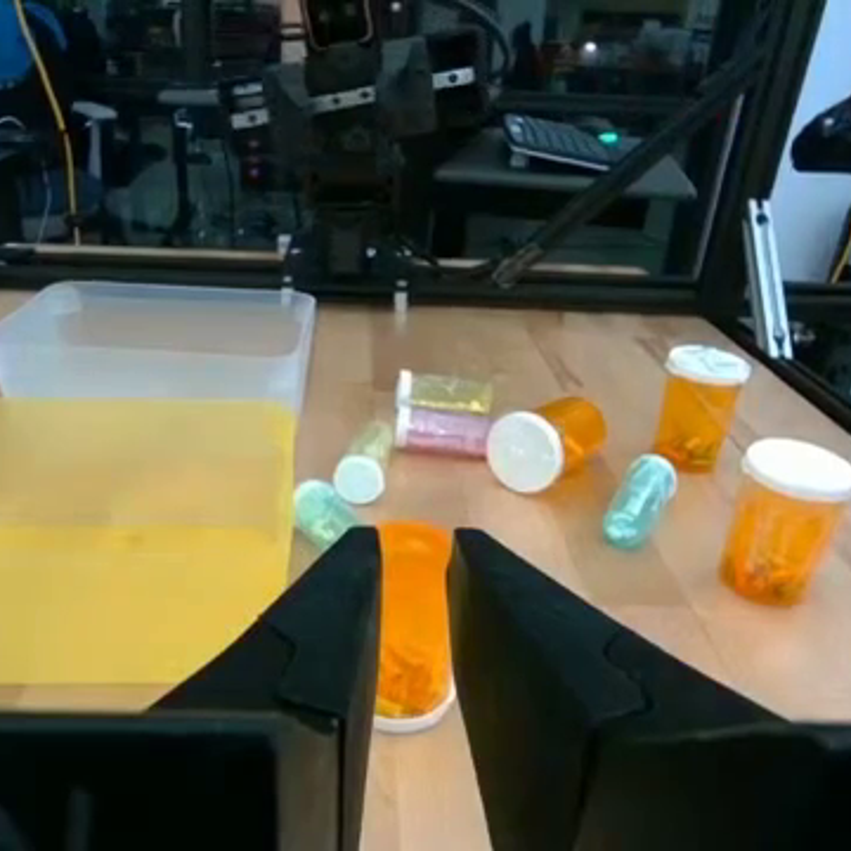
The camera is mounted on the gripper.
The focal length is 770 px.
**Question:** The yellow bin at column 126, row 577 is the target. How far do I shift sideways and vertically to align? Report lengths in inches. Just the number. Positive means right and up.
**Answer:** -3.5, -3.4

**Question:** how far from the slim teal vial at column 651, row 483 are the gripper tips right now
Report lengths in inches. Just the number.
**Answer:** 13.9

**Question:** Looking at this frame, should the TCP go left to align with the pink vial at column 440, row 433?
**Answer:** no

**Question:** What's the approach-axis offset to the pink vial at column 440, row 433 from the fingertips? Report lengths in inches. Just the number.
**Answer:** 14.1

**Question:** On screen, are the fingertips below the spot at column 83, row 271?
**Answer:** yes

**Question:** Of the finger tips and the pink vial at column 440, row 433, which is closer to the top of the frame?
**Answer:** the pink vial at column 440, row 433

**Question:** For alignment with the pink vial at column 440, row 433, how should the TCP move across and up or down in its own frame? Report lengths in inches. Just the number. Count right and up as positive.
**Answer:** 1.9, -4.4

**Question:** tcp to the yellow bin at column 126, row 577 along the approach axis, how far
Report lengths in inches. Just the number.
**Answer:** 5.6

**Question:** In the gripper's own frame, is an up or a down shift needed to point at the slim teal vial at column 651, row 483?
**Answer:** down

